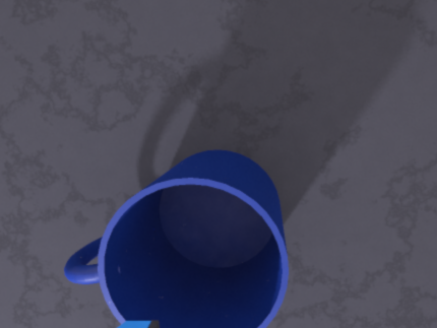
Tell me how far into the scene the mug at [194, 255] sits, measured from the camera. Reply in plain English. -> The distance between the camera and the mug at [194, 255] comes out to 30.0cm.
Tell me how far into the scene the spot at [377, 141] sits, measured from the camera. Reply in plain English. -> The distance between the camera and the spot at [377, 141] comes out to 27.4cm.
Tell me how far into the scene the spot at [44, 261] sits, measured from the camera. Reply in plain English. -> The distance between the camera and the spot at [44, 261] comes out to 31.8cm.
